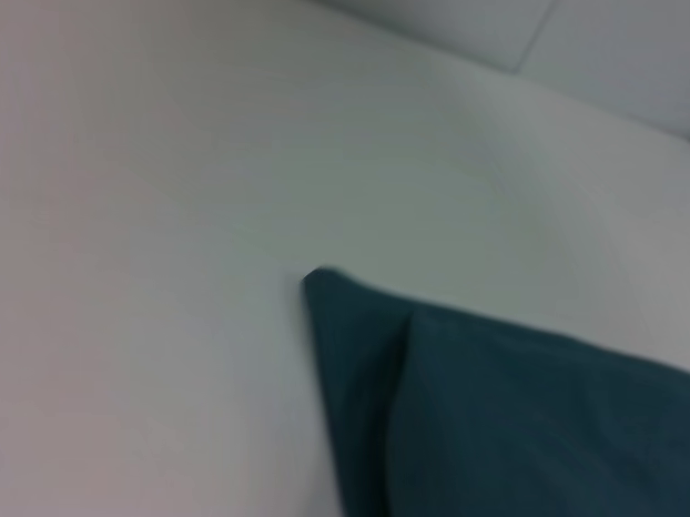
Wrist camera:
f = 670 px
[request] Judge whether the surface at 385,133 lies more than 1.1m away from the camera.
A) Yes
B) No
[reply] B
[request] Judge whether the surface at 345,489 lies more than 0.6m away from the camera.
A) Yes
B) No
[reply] B
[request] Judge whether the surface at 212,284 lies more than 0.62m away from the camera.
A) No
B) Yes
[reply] A
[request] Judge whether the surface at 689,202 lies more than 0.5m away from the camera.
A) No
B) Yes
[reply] B
